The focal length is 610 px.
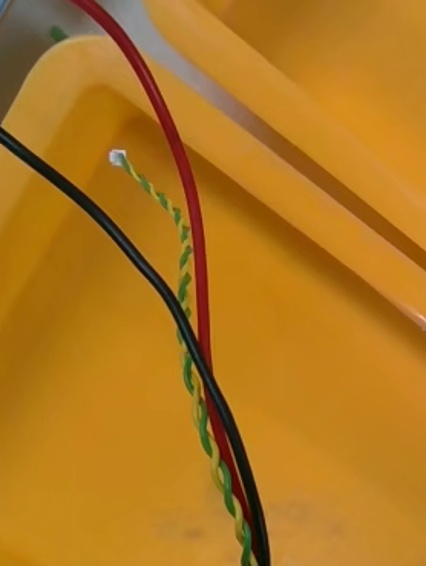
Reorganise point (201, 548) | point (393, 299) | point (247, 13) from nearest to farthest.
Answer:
point (393, 299)
point (247, 13)
point (201, 548)

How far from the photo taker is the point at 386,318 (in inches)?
10.82

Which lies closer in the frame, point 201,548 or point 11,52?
point 11,52

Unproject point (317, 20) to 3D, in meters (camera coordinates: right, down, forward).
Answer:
(0.043, -0.105, 0.253)

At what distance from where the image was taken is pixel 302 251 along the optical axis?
0.272 meters

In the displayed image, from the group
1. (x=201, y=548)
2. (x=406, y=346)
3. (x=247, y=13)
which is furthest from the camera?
(x=201, y=548)

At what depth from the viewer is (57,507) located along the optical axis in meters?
0.308

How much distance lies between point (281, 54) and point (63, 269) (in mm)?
132

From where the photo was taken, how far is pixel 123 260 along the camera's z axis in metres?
0.280

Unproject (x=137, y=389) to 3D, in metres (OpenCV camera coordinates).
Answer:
(-0.036, 0.052, 0.292)

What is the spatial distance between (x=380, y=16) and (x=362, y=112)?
0.121ft

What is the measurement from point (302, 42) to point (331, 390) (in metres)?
0.153

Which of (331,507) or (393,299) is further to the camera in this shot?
(331,507)

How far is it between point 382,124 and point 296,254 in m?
0.065

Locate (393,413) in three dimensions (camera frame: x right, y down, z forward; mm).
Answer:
(87, 63, 284)

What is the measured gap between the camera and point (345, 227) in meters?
0.205

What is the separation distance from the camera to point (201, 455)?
0.970 ft

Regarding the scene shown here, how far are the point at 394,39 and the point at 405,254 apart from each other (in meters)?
0.101

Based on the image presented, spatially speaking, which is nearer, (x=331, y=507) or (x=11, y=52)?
(x=11, y=52)

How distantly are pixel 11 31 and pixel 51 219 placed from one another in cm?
7.7

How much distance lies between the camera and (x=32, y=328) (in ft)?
0.950

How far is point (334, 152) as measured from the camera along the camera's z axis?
202mm

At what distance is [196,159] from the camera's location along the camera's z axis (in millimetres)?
268
